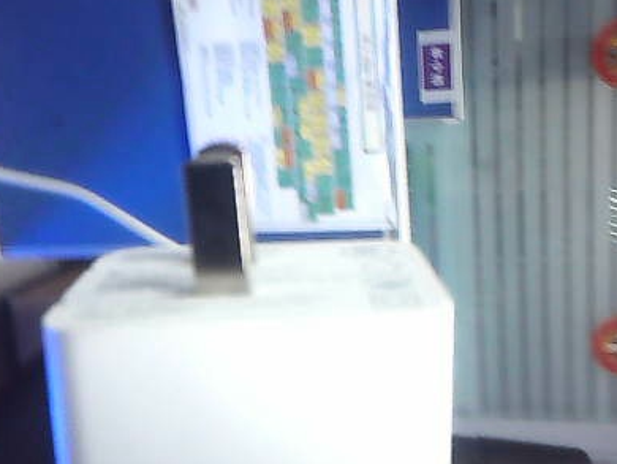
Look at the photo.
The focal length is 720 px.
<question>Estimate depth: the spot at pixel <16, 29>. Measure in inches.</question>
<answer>In this image, the depth of the spot at pixel <16, 29> is roughly 26.7 in.</answer>
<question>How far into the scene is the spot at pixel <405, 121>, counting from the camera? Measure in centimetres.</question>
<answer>In camera coordinates, the spot at pixel <405, 121> has a depth of 164.7 cm.</answer>
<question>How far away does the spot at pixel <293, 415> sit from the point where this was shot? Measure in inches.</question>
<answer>The spot at pixel <293, 415> is at a depth of 3.2 in.</answer>
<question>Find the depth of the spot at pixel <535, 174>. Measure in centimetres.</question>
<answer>The camera is separated from the spot at pixel <535, 174> by 160.1 cm.</answer>
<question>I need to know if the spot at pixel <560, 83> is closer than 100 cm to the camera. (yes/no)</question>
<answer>no</answer>
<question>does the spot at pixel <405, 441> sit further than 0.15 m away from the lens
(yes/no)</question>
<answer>no</answer>
